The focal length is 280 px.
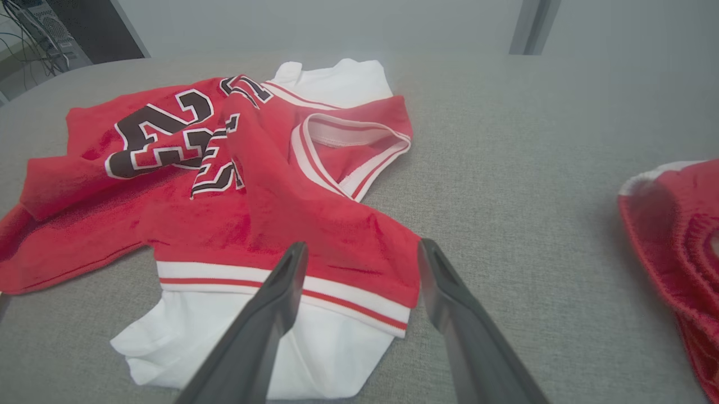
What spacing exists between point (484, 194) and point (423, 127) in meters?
0.085

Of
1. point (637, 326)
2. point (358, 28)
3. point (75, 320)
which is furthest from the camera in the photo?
point (358, 28)

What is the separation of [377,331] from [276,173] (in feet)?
0.339

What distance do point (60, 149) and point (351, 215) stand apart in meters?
0.340

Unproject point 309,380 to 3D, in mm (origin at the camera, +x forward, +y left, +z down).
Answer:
(140, 25, 91)

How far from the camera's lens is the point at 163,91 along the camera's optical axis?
24.8 centimetres

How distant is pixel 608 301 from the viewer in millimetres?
149

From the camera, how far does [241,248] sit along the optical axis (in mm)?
172

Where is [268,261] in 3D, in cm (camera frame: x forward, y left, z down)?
(16.8, 5.4, 3.7)

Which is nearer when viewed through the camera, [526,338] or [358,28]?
[526,338]

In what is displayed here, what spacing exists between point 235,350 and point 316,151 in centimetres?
16.7

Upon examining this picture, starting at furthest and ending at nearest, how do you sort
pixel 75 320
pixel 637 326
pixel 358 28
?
pixel 358 28 → pixel 75 320 → pixel 637 326

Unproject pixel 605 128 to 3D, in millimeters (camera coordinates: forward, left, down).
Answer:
(234, -215, -64)

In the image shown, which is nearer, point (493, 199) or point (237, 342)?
point (237, 342)

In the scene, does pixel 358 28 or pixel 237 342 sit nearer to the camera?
pixel 237 342

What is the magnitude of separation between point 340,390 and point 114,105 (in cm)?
31.5

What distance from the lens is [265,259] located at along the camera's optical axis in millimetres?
168

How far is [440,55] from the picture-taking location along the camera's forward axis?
0.337 m

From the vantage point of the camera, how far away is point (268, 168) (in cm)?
15.8

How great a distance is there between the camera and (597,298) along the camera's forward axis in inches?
5.91

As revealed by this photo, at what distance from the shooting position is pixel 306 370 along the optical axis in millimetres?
141

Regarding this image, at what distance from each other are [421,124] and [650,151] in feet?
0.608

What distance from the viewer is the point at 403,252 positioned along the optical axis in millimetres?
147
